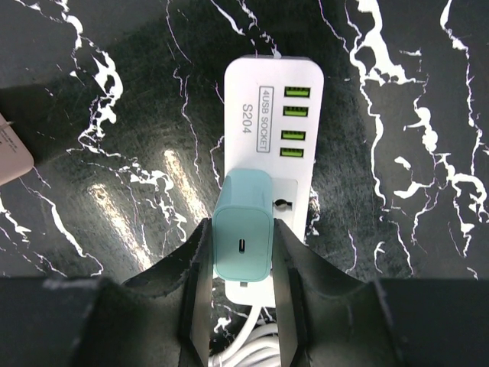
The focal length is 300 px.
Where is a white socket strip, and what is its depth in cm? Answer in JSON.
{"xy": [272, 95], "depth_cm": 14.6}
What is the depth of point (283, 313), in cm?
9.3
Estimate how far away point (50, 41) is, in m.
0.177
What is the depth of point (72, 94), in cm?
18.9
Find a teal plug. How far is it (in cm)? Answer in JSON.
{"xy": [243, 214], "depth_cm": 13.0}
